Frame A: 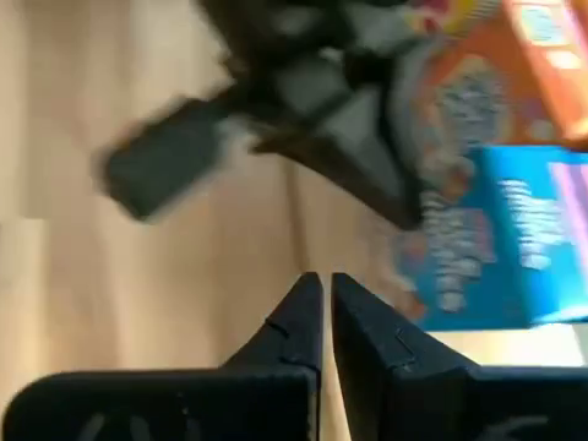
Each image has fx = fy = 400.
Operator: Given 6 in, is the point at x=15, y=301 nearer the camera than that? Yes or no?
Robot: no
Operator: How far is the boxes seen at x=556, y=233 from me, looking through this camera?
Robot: 6.0 in
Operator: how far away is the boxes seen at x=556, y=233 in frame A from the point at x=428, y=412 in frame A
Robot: 5.4 in
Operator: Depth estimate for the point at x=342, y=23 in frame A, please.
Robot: 5.5 in
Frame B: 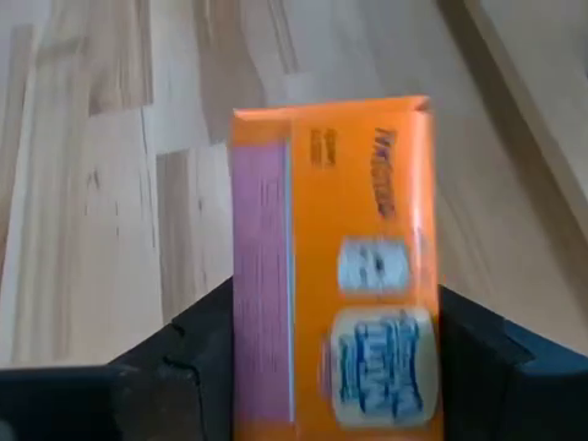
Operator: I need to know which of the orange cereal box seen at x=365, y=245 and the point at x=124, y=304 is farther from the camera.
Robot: the point at x=124, y=304
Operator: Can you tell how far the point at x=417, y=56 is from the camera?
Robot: 10.8 in
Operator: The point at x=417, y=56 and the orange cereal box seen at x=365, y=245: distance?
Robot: 9.6 in
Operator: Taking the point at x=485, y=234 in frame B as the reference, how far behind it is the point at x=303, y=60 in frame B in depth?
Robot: 2.2 in
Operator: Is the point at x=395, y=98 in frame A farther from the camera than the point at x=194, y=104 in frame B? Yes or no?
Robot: no
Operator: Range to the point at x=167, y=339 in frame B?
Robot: 2.6 in
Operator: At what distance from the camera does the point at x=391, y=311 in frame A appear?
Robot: 3.1 in
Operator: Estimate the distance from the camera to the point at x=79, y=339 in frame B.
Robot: 8.0 in
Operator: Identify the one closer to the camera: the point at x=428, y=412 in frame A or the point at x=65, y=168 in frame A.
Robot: the point at x=428, y=412 in frame A
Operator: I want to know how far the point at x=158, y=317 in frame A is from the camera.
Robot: 10.1 in
